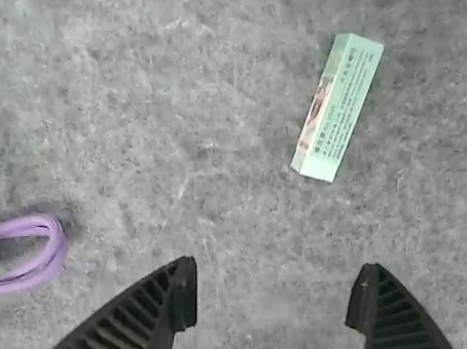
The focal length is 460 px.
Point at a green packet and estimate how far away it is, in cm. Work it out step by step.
Pixel: (337, 107)
Endpoints: (309, 177), (361, 36)
Size in pixels = √((361 − 309)² + (177 − 36)²) = 150 px
Real size ≈ 6.0 cm
Distance = focal length × real size ÷ size in pixels = 460 × 6.0 ÷ 150 = 18.4 cm
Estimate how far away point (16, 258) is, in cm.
23.1
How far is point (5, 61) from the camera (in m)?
0.207
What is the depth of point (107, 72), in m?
0.207
